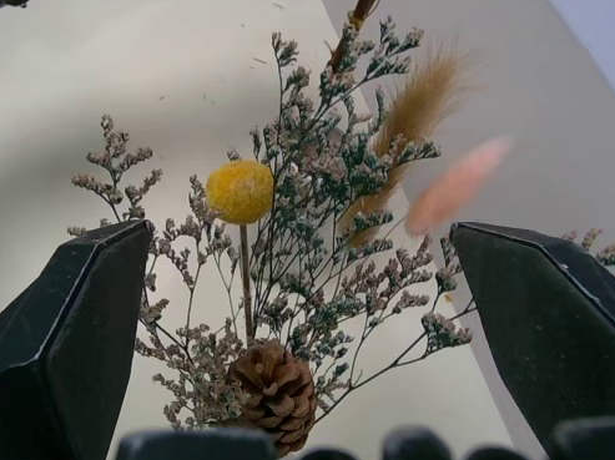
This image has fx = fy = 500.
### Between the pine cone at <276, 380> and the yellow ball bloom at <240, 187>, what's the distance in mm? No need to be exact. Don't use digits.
Seventy-three millimetres

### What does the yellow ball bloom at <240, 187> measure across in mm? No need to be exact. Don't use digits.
Twenty-one millimetres

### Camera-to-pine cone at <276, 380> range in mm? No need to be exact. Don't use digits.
One hundred seventy-eight millimetres

